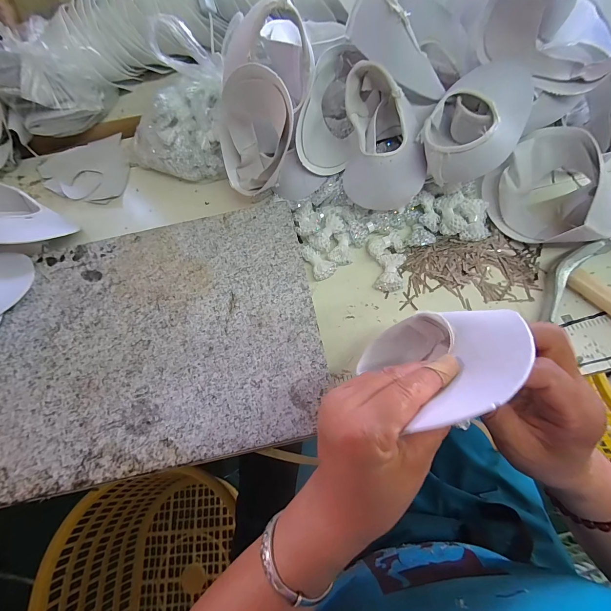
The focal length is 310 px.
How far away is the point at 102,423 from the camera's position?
0.325 meters

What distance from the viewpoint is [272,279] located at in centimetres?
37.8

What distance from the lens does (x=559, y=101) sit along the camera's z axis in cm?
36.2

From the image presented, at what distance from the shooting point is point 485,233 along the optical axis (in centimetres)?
40.1

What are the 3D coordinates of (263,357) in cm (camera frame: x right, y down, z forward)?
(-4.7, 5.7, 34.1)

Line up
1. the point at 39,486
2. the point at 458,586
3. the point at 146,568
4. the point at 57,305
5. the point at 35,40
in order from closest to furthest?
the point at 458,586 → the point at 39,486 → the point at 57,305 → the point at 35,40 → the point at 146,568

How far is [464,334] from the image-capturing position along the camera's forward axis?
8.45 inches

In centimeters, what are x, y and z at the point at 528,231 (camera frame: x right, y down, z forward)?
(28.5, -9.5, 39.4)

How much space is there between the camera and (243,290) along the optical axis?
1.235 ft

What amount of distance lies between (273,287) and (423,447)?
9.54 inches

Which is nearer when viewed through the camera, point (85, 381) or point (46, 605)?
point (85, 381)

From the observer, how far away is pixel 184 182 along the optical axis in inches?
19.25

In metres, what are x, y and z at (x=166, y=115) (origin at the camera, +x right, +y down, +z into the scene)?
(-0.201, -0.274, 0.446)

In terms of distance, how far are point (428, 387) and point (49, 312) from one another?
1.446 ft

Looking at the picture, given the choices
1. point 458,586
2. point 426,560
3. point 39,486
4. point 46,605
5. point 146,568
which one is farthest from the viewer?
point 146,568

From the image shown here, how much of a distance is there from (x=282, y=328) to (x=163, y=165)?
0.325m

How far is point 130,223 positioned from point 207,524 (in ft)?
2.990

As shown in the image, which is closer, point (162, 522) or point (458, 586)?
point (458, 586)

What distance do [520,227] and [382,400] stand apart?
0.357m

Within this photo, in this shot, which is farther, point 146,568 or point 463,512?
point 146,568

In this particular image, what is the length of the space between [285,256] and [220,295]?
93 mm

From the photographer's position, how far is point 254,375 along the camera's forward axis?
33.4cm

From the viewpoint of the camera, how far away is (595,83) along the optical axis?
0.337 meters
